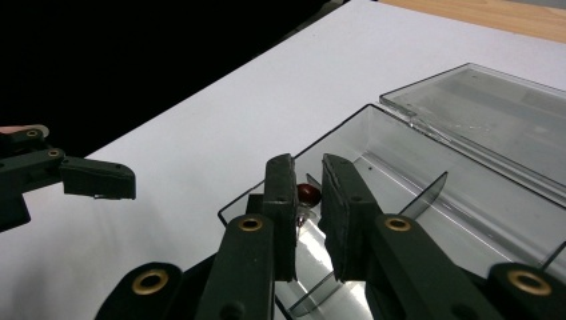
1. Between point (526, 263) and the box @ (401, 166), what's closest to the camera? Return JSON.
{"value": "point (526, 263)"}
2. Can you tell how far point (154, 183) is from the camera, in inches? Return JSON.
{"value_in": 10.2}
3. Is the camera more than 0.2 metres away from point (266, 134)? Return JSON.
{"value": true}
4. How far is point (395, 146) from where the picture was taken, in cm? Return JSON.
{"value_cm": 19.4}
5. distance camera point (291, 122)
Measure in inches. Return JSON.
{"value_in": 10.5}
